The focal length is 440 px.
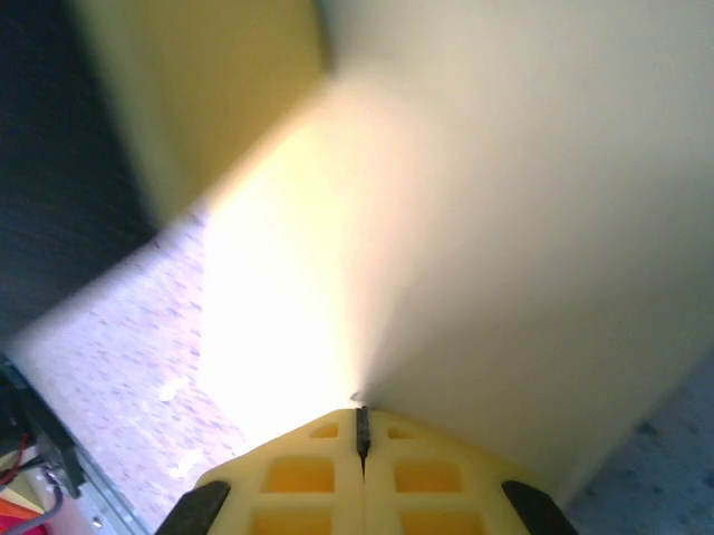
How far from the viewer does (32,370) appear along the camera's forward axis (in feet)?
1.10

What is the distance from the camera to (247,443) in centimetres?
13.7

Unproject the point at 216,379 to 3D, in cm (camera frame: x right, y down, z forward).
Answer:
(-4.4, 3.3, 13.5)

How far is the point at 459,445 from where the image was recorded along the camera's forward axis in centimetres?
7.4

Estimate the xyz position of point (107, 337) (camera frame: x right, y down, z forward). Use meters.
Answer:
(-0.110, 0.029, 0.190)

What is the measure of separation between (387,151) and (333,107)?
0.01 meters

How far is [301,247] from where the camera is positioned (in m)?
0.09

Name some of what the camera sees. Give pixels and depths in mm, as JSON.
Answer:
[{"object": "paper", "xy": [502, 223], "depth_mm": 62}]

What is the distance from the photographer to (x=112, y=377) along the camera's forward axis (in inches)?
8.14

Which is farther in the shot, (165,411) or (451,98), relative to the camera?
(165,411)

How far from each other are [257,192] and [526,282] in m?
0.06

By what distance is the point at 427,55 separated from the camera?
60 millimetres

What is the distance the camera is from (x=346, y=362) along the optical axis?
0.09 m

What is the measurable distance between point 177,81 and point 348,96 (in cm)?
3.2

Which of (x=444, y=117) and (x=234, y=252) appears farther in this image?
(x=234, y=252)

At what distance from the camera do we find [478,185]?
62mm

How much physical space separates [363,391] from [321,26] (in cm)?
6.9

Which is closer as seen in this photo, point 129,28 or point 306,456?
point 129,28
